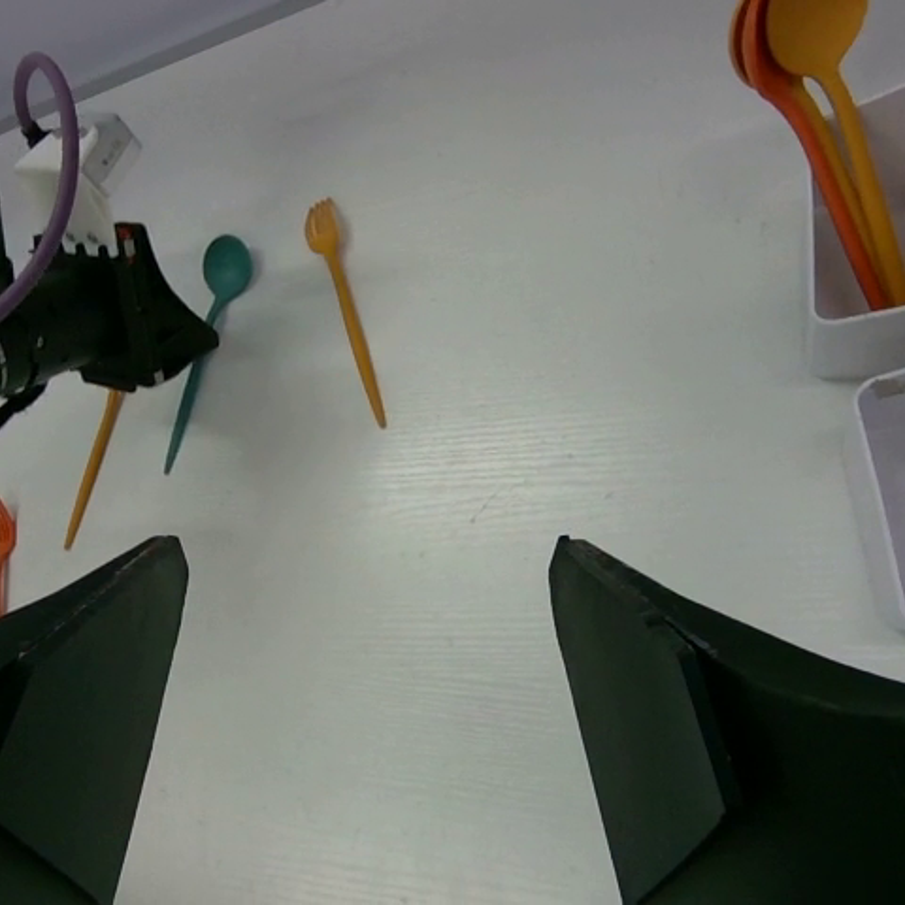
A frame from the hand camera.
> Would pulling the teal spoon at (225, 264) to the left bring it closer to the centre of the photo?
no
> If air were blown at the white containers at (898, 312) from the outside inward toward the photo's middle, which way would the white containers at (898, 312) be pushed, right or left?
left
